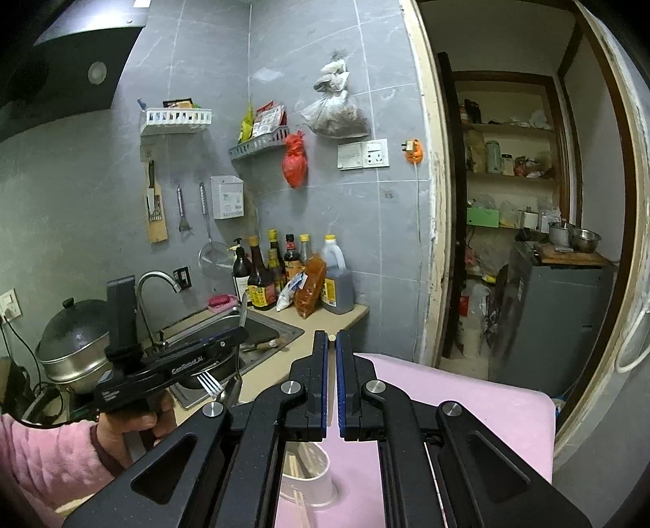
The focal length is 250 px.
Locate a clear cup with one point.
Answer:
(310,477)

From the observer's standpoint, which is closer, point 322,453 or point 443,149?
point 322,453

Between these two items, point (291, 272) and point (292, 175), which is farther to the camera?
point (291, 272)

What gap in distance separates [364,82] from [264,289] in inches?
30.75

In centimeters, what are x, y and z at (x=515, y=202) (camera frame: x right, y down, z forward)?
(143.9, -54.7, 144.6)

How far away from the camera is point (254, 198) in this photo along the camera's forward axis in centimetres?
104.1

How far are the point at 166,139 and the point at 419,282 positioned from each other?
100.4 centimetres

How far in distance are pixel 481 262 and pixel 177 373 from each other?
199.9 centimetres

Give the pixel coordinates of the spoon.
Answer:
(235, 385)

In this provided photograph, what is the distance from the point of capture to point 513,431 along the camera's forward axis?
0.298 metres

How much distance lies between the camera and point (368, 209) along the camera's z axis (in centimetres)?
75.7

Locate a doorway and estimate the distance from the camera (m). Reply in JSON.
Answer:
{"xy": [528, 202], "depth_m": 1.378}

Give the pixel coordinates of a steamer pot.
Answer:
(73, 341)

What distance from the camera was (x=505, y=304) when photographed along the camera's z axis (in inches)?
47.59

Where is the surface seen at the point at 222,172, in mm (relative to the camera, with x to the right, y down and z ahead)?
(-423, -414, 895)

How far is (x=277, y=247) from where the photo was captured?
3.192 feet

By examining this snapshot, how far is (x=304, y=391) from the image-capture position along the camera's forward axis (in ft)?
0.247

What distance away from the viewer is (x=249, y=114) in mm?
816

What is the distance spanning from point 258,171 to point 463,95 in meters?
1.730

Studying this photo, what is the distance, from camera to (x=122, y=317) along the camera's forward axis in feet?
0.484

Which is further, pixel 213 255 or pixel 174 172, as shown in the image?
pixel 213 255
